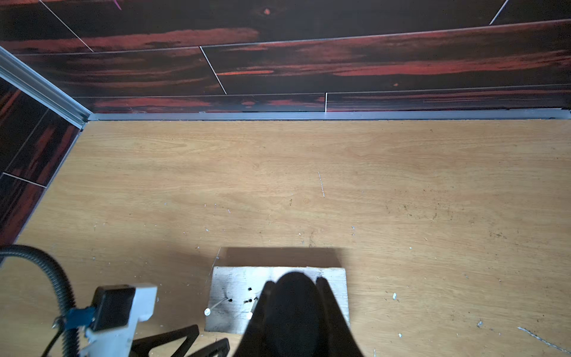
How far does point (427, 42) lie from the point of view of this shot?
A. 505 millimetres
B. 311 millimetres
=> B. 311 millimetres
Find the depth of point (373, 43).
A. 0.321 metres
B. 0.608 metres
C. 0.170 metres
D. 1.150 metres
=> A. 0.321 metres
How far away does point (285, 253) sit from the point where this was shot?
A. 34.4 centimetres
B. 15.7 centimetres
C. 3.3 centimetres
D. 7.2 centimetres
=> A. 34.4 centimetres
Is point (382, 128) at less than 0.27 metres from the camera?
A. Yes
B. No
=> B. No
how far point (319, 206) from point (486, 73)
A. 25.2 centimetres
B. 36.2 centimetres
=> B. 36.2 centimetres
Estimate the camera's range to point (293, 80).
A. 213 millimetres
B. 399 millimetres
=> B. 399 millimetres
